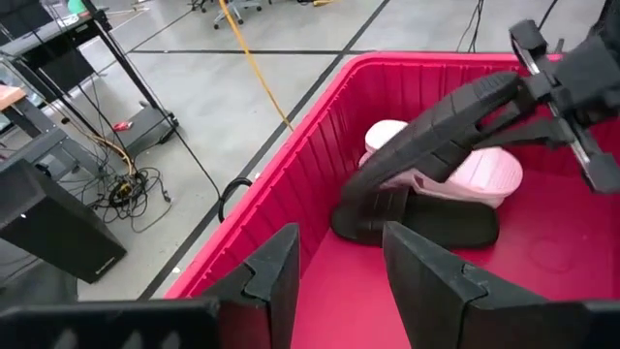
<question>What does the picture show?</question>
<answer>Black robot grippers reach into a pinkish-red bin holding black and pale pink footwear, with a grey floor and tangled cables in the background.</answer>
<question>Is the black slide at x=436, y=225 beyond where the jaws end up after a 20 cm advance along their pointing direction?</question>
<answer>Yes</answer>
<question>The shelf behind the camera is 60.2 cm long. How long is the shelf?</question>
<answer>60.2 cm</answer>
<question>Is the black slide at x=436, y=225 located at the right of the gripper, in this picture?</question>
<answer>Yes</answer>
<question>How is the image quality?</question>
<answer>The scene is evenly and brightly lit, but the picture is a bit soft and lacks fine detail.</answer>
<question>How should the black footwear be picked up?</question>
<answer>Grip it firmly by one edge and lift it clear of the other items before moving it.</answer>
